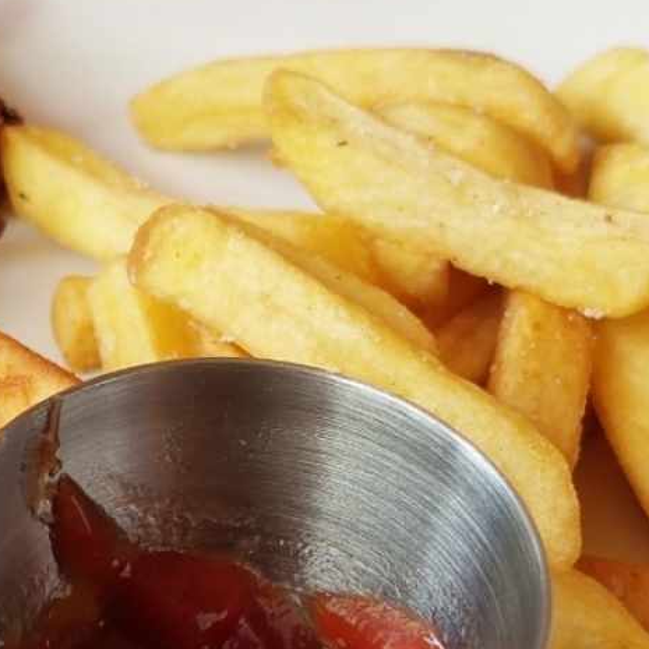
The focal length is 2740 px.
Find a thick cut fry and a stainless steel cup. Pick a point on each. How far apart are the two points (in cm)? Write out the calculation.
Thick cut fry: pixel (342, 345), depth ≈ 28.9 cm
Stainless steel cup: pixel (302, 532), depth ≈ 28.9 cm
Difference across the image ≈ 2.0 cm
Depth difference = 28.9 - 28.9 = 0.0 cm
Distance = sqrt(difference across the image^2 + depth difference^2) = sqrt(2.0^2 + 0.0^2) = 2.0 cm
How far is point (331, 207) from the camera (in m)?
0.311
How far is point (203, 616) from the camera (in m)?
0.280
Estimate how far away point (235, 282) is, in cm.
29.4
